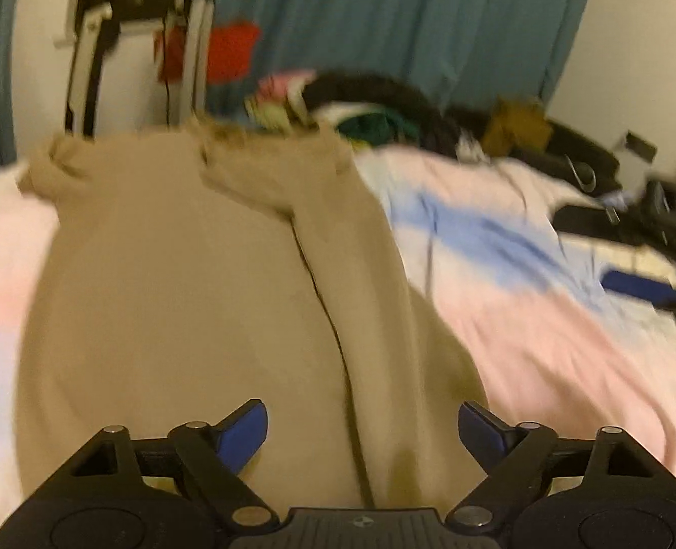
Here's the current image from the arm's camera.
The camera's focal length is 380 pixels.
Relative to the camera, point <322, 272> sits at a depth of 11.8 in.
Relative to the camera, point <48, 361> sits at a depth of 7.4 in.
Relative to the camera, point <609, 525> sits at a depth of 1.6 in.
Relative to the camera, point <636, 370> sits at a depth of 11.0 in.
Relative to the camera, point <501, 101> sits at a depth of 61.7 in.
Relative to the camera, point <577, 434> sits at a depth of 8.8 in.
